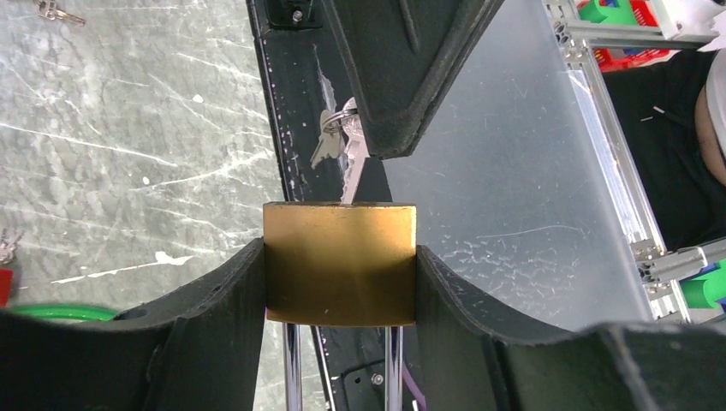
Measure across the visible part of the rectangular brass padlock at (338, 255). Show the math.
Actual size ~ 4.4 cm
Edges: (338, 325), (339, 203)
Size in the image = sqrt((339 - 338)**2 + (325 - 203)**2) = 122 px
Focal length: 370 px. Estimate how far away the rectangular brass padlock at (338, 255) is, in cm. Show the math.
Depth = focal length * actual size / size in the image = 370 * 4.4 / 122 = 13.3 cm
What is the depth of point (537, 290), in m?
0.49
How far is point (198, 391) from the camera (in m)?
0.07
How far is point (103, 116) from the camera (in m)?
0.37
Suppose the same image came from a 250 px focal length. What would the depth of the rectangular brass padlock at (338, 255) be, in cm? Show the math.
Depth = focal length * actual size / size in the image = 250 * 4.4 / 122 = 9.0 cm
